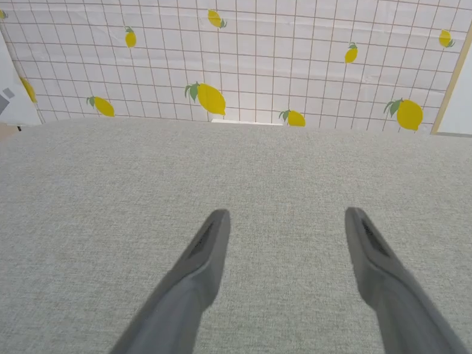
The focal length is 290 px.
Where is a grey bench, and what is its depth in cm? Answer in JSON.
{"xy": [43, 202], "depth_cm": 24.1}
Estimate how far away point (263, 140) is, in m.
0.348
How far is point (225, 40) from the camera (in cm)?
76.7
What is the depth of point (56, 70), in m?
0.832
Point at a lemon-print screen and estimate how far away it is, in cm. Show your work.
Pixel: (254, 51)
Edge pixels: (12, 60), (463, 60)
Span in the image = 463 − 12 = 451 px
Real span ≈ 125.9 cm
Depth = focal length × real span ÷ span in the image = 290 × 125.9 ÷ 451 = 81.0 cm
